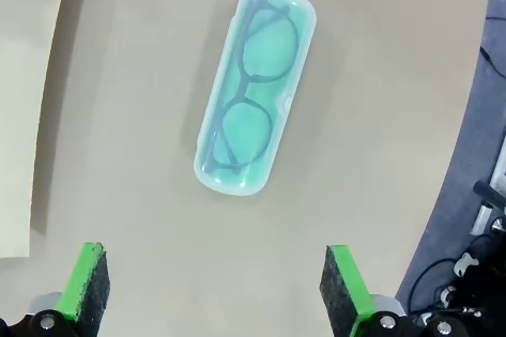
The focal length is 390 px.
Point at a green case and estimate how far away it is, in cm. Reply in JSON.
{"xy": [254, 90], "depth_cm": 29.4}
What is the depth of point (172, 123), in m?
0.314
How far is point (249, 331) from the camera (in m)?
0.380
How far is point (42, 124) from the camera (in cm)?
31.2
